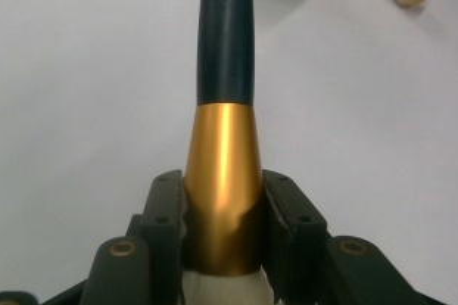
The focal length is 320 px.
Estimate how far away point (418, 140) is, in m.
0.226
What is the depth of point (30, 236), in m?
0.156
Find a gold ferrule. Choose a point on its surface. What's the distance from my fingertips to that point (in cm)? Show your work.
Where the fingertips would meet: pixel (217, 198), depth ≈ 11.4 cm
Gold ferrule: pixel (223, 183), depth ≈ 7.3 cm
Ahead = object depth - fingertip depth = 7.3 - 11.4 = -4.1 cm
Right of the fingertips ≈ -0.2 cm
Down from the fingertips ≈ -0.6 cm
Distance = √(ahead² + right² + down²) = √((-4.1)² + (-0.2)² + (-0.6)²) = 4.1 cm
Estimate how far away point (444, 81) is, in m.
0.256
